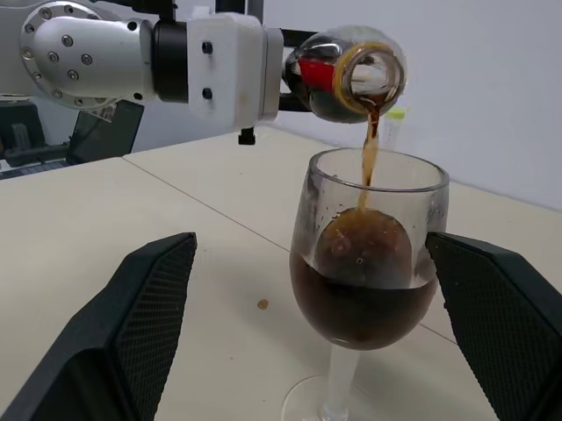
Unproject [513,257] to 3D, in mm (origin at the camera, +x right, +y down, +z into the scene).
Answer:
(51, 10, 74)

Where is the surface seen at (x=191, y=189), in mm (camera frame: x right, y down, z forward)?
(-142, -36, 577)

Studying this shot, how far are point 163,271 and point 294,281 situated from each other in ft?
0.363

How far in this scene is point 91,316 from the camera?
0.061m

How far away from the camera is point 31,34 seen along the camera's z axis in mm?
188

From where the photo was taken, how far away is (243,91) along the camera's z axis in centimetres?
15.6

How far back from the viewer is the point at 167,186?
589mm

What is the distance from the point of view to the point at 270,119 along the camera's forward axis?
176mm

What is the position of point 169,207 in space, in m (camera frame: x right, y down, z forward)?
(-0.160, -0.005, 0.514)

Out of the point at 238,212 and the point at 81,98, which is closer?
the point at 81,98

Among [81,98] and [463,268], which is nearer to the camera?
[463,268]

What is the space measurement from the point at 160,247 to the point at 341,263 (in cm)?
9.1

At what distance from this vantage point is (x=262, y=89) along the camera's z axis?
162 millimetres

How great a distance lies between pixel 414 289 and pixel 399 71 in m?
0.099

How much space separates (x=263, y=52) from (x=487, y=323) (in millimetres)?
136

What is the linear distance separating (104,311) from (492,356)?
7.7 centimetres

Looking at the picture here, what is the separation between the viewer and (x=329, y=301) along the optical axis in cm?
15.7

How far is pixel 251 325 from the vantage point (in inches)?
12.07

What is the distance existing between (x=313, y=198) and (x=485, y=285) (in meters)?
0.089

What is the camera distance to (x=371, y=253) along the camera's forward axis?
5.80 inches

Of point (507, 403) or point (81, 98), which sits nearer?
point (507, 403)

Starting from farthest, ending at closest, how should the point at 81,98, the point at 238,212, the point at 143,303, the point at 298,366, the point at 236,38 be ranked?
the point at 238,212, the point at 298,366, the point at 81,98, the point at 236,38, the point at 143,303

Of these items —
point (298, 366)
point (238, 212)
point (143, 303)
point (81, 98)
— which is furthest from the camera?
point (238, 212)
